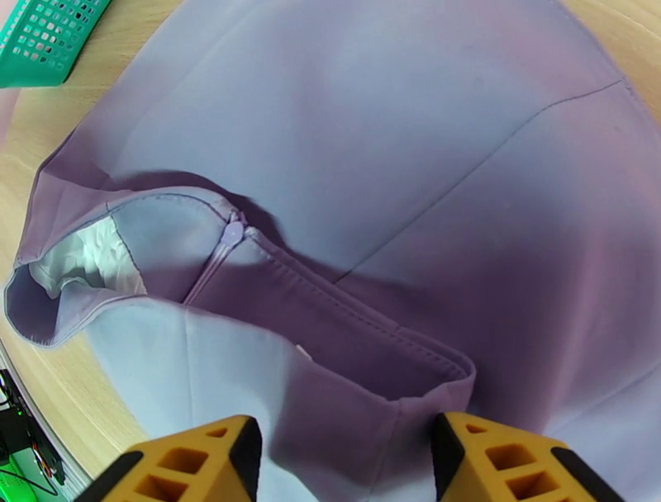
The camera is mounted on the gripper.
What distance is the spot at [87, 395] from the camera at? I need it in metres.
I'd estimate 0.205 metres.
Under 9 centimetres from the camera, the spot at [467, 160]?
No.
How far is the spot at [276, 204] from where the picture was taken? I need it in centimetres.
About 15.1 centimetres from the camera.
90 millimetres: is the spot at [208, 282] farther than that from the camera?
Yes.
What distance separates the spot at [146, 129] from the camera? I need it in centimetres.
Roughly 17.7 centimetres from the viewpoint.
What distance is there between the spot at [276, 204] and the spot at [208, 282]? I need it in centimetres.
The distance is about 4.6 centimetres.
